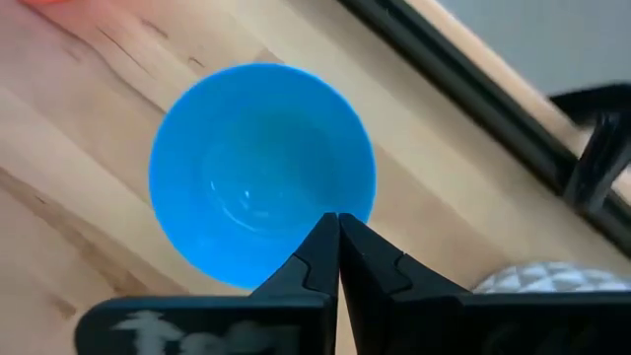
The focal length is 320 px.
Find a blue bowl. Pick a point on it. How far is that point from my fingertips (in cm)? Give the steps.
Where the fingertips would meet: at (345, 230), depth: about 10.9 cm
Blue bowl: at (261, 164), depth: about 21.2 cm
Ahead = object depth - fingertip depth = 21.2 - 10.9 = 10.3 cm
Right of the fingertips: about -4.5 cm
Down from the fingertips: about -2.6 cm
Total distance = sqrt(ahead^2 + right^2 + down^2) = sqrt(10.3^2 + (-4.5)^2 + (-2.6)^2) = 11.5 cm
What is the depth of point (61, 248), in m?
0.217
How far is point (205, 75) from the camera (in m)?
0.210
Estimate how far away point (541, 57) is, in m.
0.554
